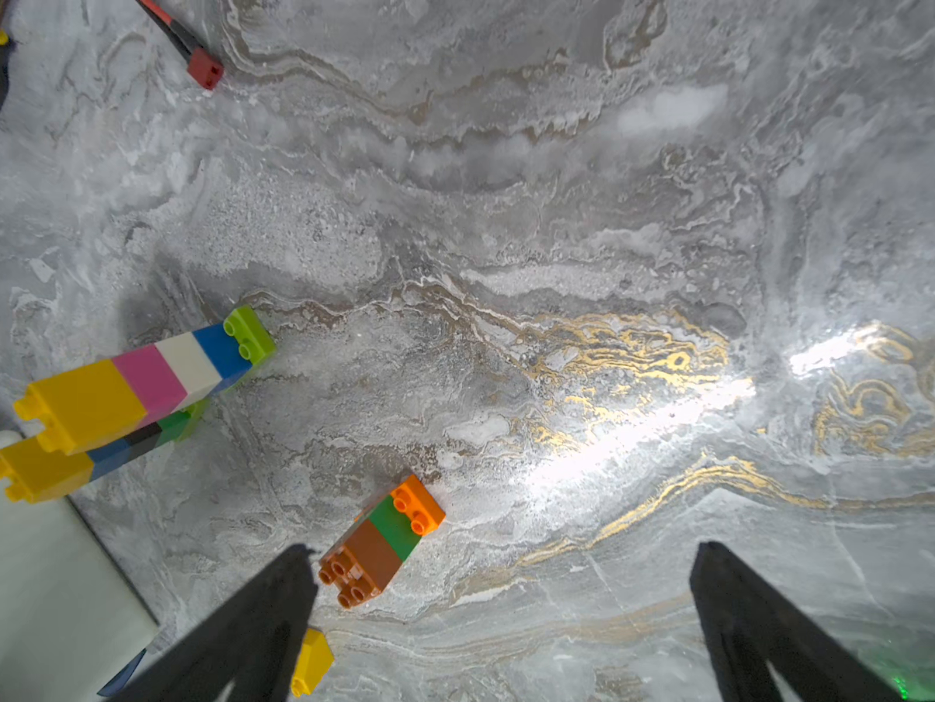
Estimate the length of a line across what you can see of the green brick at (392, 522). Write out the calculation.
Real size ~ 3.1 cm
Edges: (378, 505), (413, 549)
Size in the image = sqrt((413 - 378)**2 + (549 - 505)**2) = 56 px
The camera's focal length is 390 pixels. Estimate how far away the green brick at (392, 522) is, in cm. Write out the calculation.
Depth = focal length * real size / size in the image = 390 * 3.1 / 56 = 21.6 cm
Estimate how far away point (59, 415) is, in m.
0.176
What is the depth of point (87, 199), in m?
0.281
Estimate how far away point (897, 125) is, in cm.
11.3
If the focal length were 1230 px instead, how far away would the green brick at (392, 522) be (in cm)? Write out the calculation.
Depth = focal length * real size / size in the image = 1230 * 3.1 / 56 = 68.1 cm
